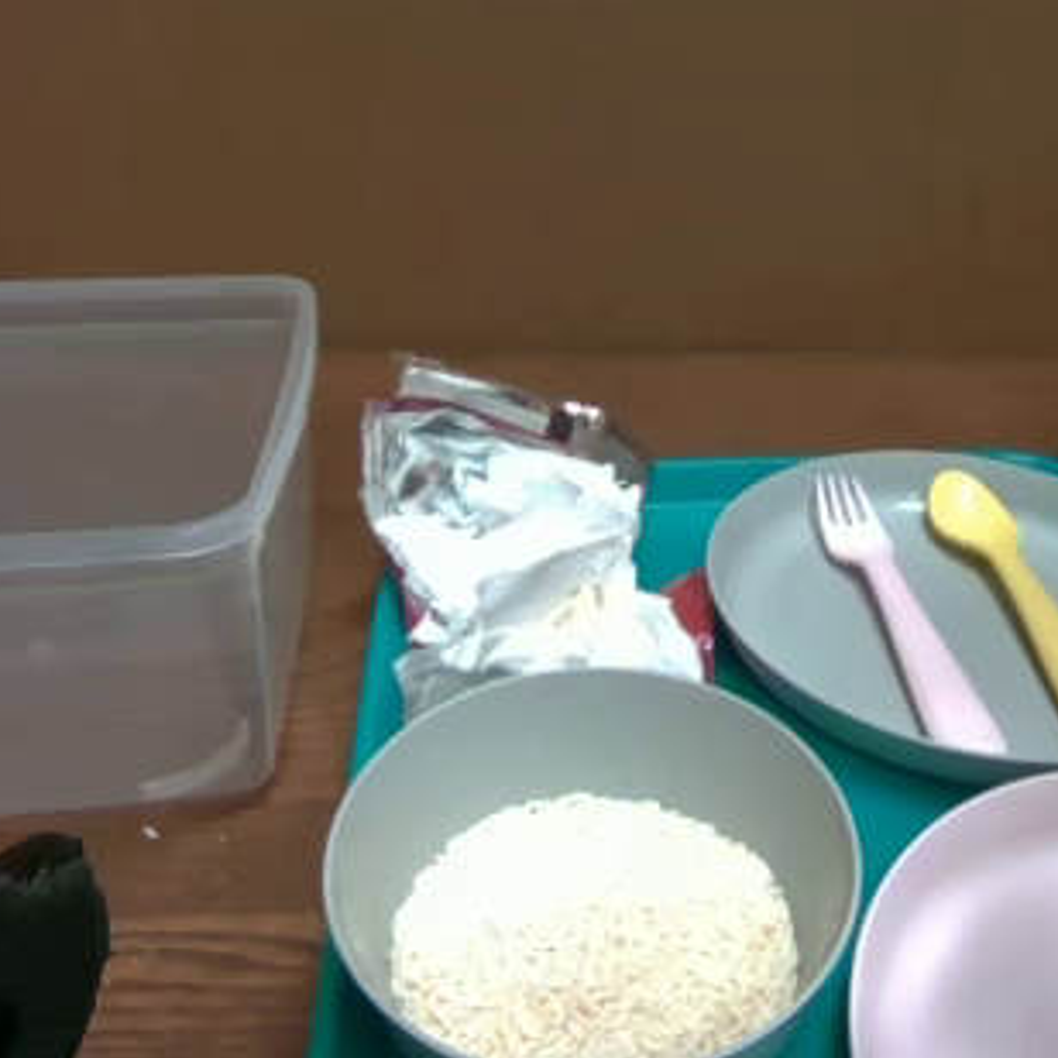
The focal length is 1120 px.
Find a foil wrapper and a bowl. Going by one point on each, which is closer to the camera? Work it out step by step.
Foil wrapper: at (506, 475), depth ≈ 38.8 cm
Bowl: at (606, 733), depth ≈ 30.3 cm
Depths: 30.3 < 38.8
Answer: bowl
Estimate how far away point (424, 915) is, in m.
0.271
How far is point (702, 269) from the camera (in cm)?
60.6
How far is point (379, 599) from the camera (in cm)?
38.8
